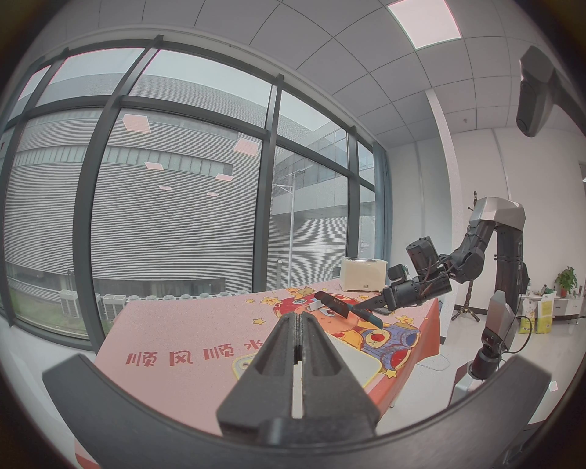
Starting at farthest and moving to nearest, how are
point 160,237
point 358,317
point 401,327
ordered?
point 160,237 > point 358,317 > point 401,327

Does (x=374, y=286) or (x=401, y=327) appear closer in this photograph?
(x=401, y=327)

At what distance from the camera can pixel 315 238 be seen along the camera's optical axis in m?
1.851

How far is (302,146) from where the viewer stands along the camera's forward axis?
1.650 m

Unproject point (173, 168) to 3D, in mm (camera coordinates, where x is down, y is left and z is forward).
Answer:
(-516, 915, 1008)

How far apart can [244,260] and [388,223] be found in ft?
7.722

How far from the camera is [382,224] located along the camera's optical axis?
2388mm

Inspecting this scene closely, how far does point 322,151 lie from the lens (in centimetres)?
193.5

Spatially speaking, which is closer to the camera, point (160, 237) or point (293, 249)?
point (160, 237)

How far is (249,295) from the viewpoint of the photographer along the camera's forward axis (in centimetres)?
65.0

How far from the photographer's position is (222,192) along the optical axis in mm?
1263

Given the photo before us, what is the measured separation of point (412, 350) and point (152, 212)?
154.9 centimetres

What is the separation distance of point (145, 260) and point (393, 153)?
3891mm

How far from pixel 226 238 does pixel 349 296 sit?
1050mm

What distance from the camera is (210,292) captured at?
1208 millimetres

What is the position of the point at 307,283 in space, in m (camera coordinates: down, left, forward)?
(0.556, -0.182, 1.791)

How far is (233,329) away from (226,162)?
1.317m

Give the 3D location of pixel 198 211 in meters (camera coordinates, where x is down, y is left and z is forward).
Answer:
(-0.191, 0.739, 1.154)

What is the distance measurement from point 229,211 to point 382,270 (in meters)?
1.211

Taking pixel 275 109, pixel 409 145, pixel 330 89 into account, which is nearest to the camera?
pixel 275 109

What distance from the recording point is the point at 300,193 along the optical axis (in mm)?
1702

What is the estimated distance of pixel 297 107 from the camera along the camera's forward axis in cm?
165.3

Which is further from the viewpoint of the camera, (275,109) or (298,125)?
(298,125)
